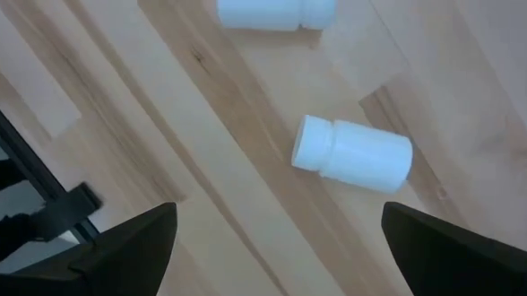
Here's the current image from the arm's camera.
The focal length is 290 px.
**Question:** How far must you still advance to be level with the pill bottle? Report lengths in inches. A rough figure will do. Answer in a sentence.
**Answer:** The pill bottle lies ahead of the gripper tips, along the gripper axis, by 3 in.

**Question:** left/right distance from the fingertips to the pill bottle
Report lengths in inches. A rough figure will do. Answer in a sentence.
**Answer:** Laterally, the pill bottle lies away from the gripper tips by 2 in right.

